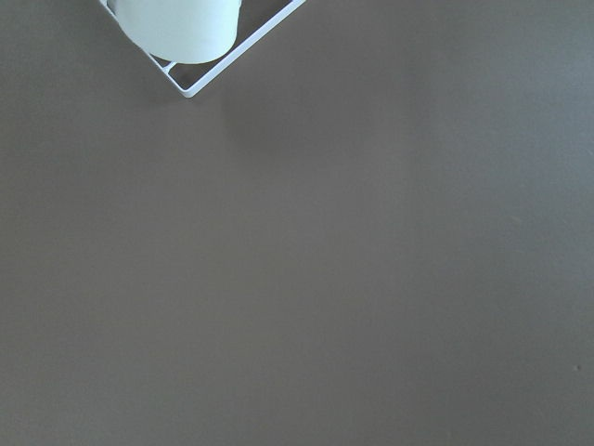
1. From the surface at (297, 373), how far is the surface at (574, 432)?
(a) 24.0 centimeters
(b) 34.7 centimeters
(a)
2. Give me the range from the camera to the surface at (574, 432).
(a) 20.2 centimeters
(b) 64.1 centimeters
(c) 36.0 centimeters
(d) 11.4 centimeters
(c)
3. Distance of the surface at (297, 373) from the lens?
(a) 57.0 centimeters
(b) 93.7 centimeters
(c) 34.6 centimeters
(c)
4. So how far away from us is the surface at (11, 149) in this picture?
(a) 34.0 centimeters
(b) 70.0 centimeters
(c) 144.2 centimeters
(a)
